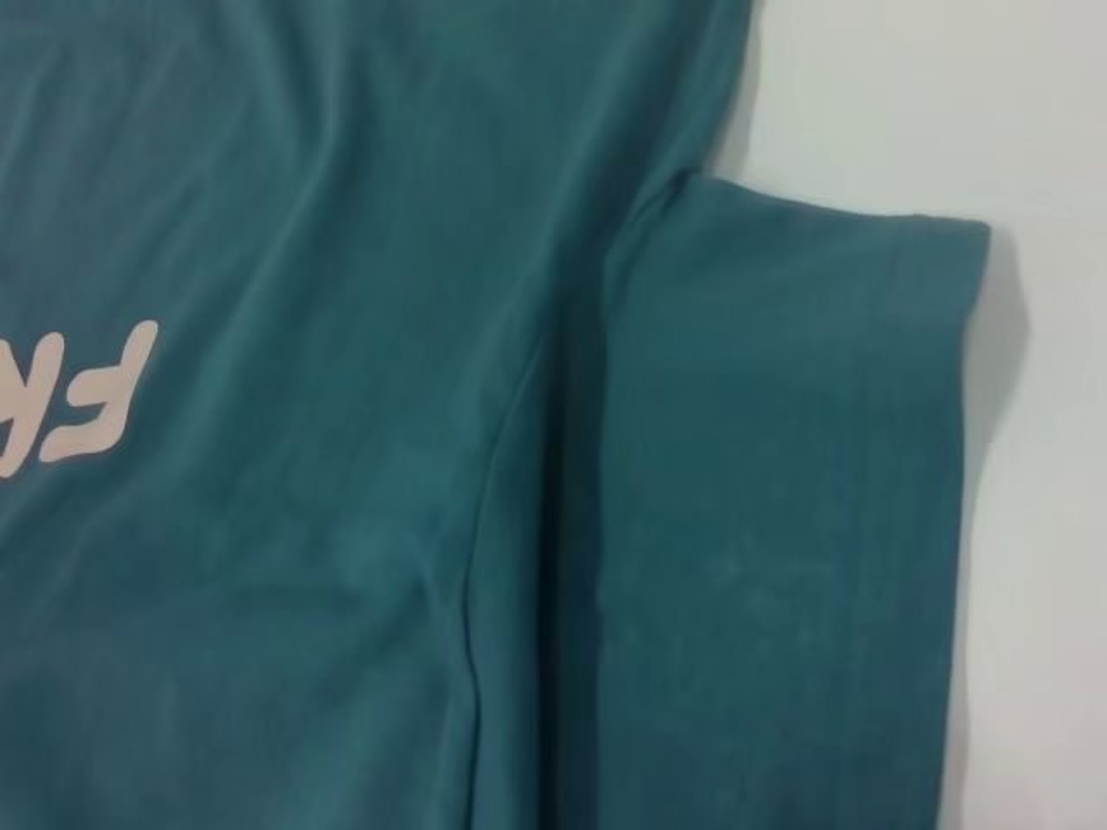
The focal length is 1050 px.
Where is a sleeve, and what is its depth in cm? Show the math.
Position in the image: (755, 600)
Edge pixels: (568, 496), (959, 530)
Size in the image = √((959 - 568)² + (530 - 496)²) = 392 px
Physical size ≈ 8.7 cm
Distance = focal length · physical size / size in the image = 1050 · 8.7 / 392 = 23.3 cm
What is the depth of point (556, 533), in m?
0.249
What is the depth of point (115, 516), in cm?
29.5
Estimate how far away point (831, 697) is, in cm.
21.5
